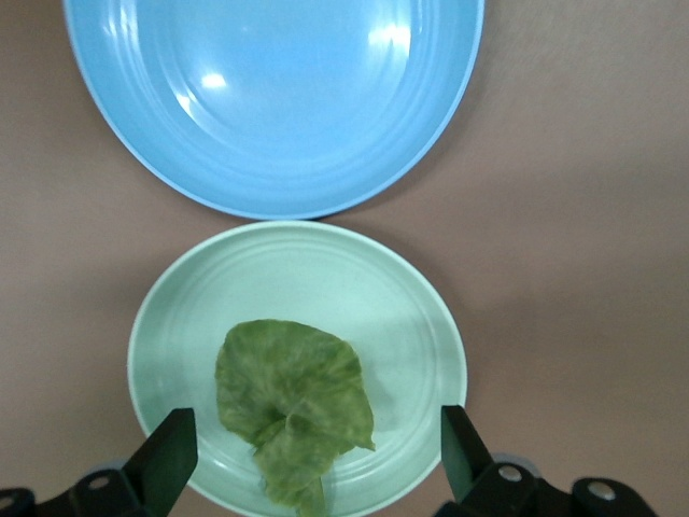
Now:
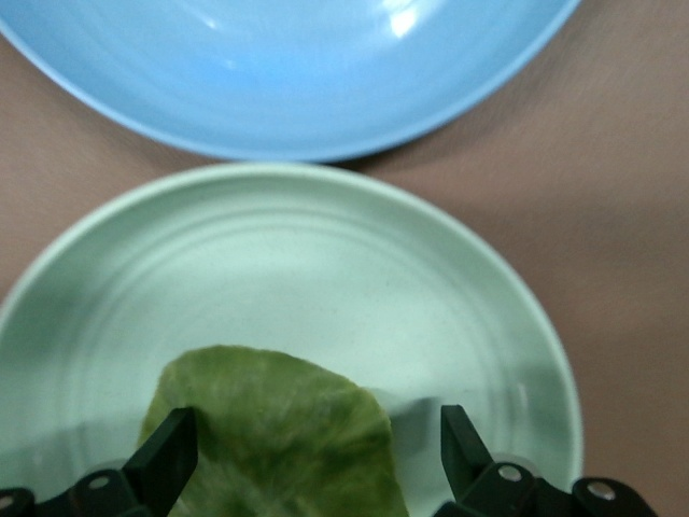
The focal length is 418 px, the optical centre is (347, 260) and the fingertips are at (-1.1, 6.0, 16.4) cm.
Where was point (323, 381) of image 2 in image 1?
[320, 337]
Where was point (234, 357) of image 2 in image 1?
[267, 325]
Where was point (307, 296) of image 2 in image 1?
[308, 287]
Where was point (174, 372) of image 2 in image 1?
[232, 336]
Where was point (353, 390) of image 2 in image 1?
[338, 342]
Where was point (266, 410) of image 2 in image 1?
[288, 354]
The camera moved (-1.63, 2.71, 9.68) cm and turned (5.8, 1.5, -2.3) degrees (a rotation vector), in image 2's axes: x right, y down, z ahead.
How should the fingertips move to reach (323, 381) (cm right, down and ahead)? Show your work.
In image 1: (320, 337)
Lens distortion: small
Without the rotation = (320, 337) rotated by (-5.8, -1.5, 2.3) degrees = (304, 381)
Shift in x = 304 - 323 = -19 px
Pixels from centre = 304 - 347 = -43 px
Depth = (focal length × move right - pixels from centre × move ahead) / shift = (418 × (-1.63) - (-43) × 9.68) / (-19) = (-681.34 - (-416.24)) / (-19) = -265.1 / (-19) = 14.0 cm
Right of the camera = (x - centre x) × depth / focal length = (323 - 347) × 14.0 / 418 = -0.8 cm
Down from the camera = (y - centre y) × depth / focal length = (381 - 260) × 14.0 / 418 = 4.1 cm
Offset = (right, down, depth) - fingertips = (-0.8, 4.1, 14.0) - (-1.1, 6.0, 16.4) = (0.3, -1.9, -2.4) cm
Between the fingers? no
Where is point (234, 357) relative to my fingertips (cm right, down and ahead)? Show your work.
In image 1: (267, 325)
Lens distortion: small, but there's too little parallax to triangulate reliably
Estimated depth ≈ 14.5 cm
Right of the camera = (x - centre x) × depth / focal length = (234 - 347) × 14.5 / 418 = -3.9 cm
Down from the camera = (y - centre y) × depth / focal length = (357 - 260) × 14.5 / 418 = 3.4 cm
Offset = (right, down, depth) - fingertips = (-3.9, 3.4, 14.5) - (-1.1, 6.0, 16.4) = (-2.8, -2.6, -1.9) cm
Between the fingers? no
